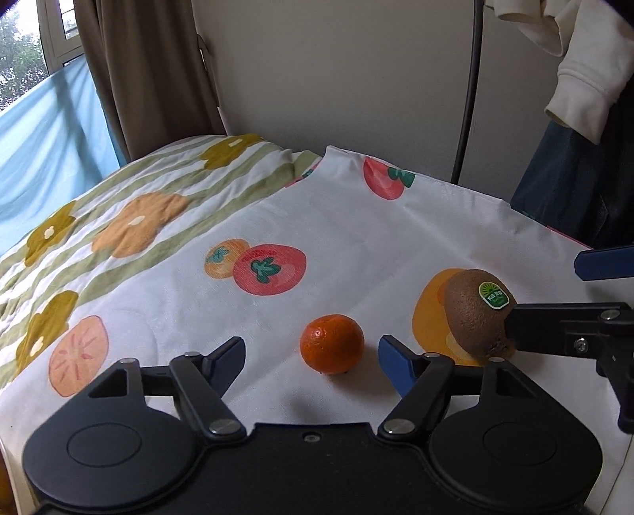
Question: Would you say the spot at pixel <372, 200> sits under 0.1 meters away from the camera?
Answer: No

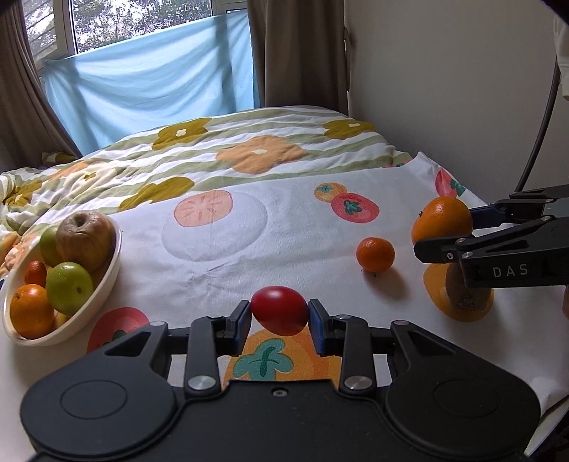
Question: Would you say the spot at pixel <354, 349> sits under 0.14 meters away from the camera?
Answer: Yes

